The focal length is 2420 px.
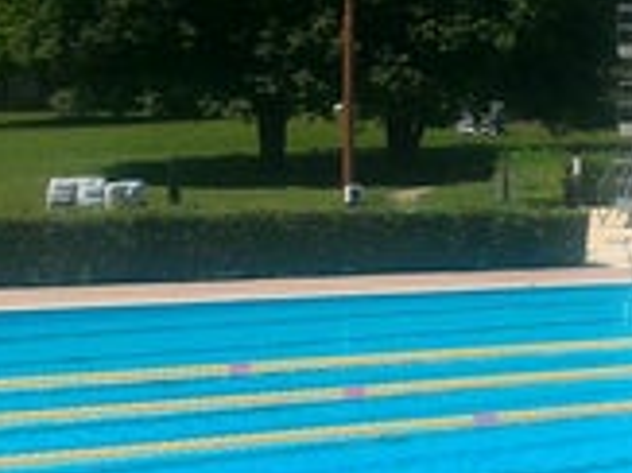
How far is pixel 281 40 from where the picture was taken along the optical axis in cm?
4898

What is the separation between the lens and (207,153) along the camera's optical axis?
5614cm

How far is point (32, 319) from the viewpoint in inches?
1043

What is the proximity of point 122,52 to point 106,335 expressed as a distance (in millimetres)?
25882

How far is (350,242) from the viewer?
30.8 metres

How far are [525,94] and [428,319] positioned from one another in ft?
85.6

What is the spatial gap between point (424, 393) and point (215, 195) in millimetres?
25012

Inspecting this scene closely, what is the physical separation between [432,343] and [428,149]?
31737 mm

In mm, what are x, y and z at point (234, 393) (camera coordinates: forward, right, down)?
(20889, -673, 1329)

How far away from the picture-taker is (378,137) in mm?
60992

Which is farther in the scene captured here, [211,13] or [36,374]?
[211,13]

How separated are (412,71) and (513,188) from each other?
4745 millimetres

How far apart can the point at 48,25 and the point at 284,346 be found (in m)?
28.6

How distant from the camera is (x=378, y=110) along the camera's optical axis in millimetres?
50110

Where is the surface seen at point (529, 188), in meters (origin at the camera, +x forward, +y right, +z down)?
(44.48, 3.89, -0.89)

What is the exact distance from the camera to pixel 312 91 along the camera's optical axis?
48.8m

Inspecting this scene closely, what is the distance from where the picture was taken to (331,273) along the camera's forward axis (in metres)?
30.7

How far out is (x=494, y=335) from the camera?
25.5 meters

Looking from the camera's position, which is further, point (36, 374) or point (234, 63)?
point (234, 63)

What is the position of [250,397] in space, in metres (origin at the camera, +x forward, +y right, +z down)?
(20.53, -0.54, 1.34)
